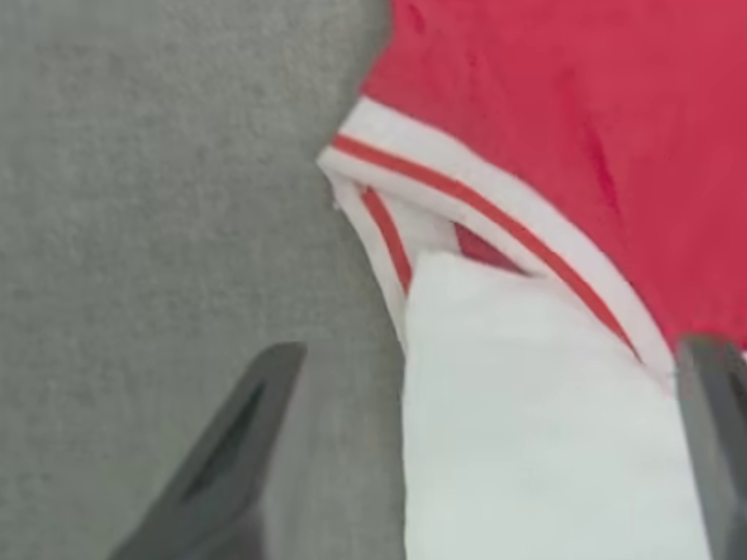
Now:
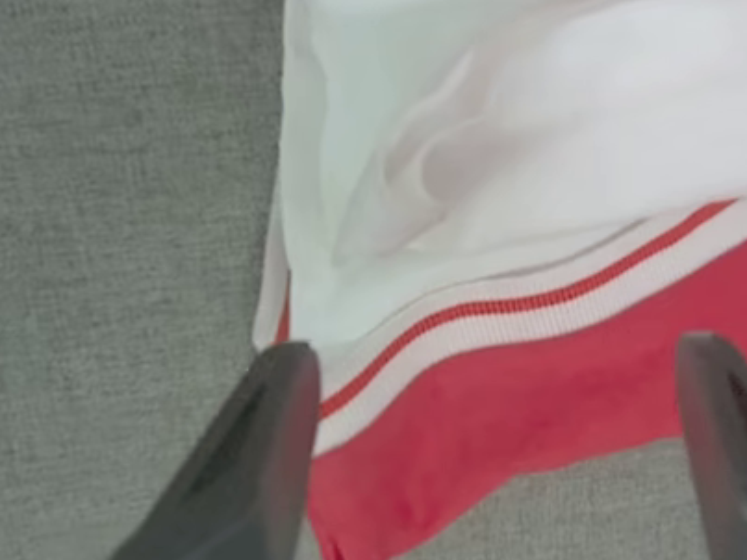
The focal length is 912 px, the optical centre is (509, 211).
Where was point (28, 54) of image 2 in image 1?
hidden
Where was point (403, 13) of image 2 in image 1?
[503, 490]
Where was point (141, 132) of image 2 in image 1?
out of view
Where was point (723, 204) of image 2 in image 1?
out of view
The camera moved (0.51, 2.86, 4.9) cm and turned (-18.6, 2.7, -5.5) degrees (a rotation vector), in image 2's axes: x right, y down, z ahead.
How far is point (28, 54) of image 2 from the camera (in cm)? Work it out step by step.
In image 1: hidden, so can't triangulate
Depth by eye ≈ 16.2 cm
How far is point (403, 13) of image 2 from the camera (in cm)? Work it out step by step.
In image 1: (503, 490)
Lens distortion: small
Without the rotation = (503, 490) rotated by (18.6, -2.7, 5.5) degrees = (449, 182)
Shift in y = 182 − 13 = 169 px
Pixels from centre = 182 − 211 = -29 px
Depth = (focal length × move down − pixels from centre × move ahead) ÷ shift = (912 × 2.86 − (-29) × 4.9) ÷ 169 = (2608.32 − (-142.1)) ÷ 169 = 2750.42 ÷ 169 = 16.3 cm
